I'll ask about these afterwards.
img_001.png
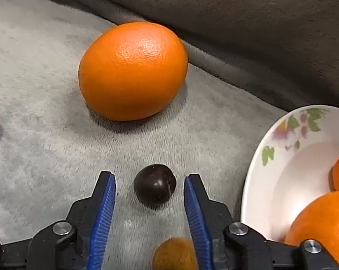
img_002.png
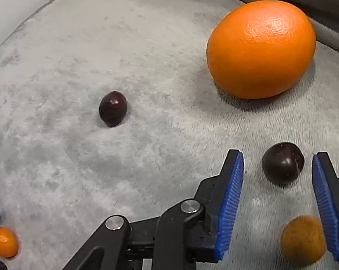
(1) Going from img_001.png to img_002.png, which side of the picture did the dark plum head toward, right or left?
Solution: right
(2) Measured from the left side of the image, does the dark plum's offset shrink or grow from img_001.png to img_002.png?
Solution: grow
